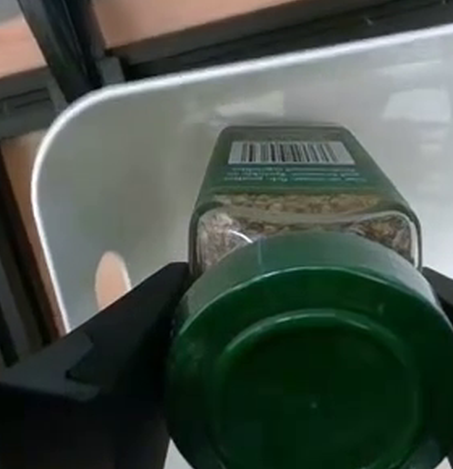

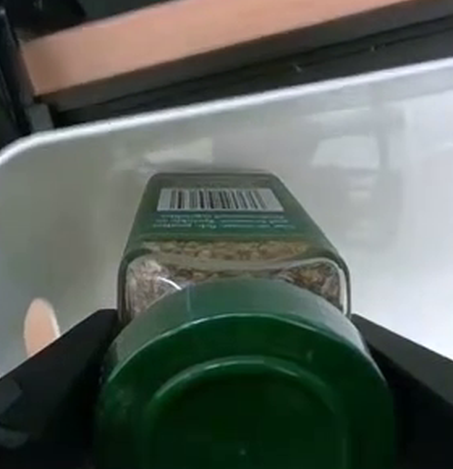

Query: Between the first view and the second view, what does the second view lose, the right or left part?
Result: left
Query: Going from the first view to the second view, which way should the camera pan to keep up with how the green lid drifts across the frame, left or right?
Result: left
